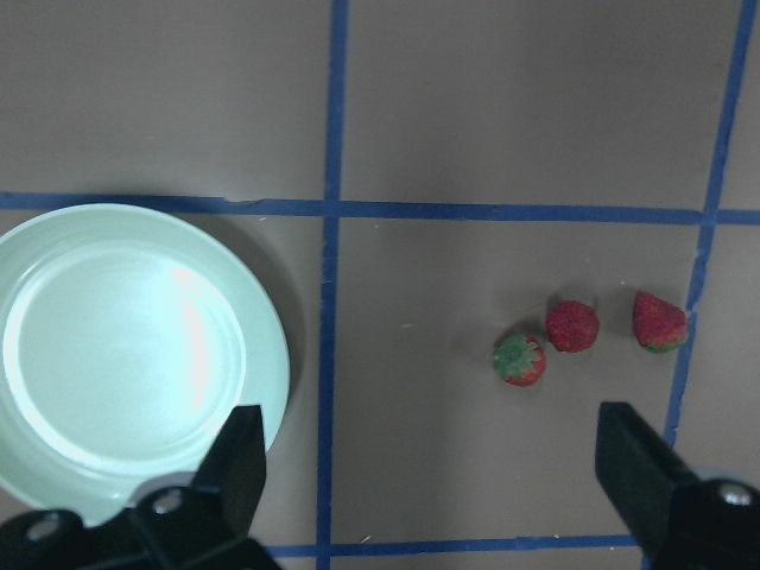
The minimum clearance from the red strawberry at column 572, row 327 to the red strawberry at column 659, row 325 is 2.6 centimetres.
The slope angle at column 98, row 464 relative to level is 15 deg.
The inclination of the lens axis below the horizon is 77 deg.
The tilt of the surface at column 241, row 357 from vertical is 76 deg.
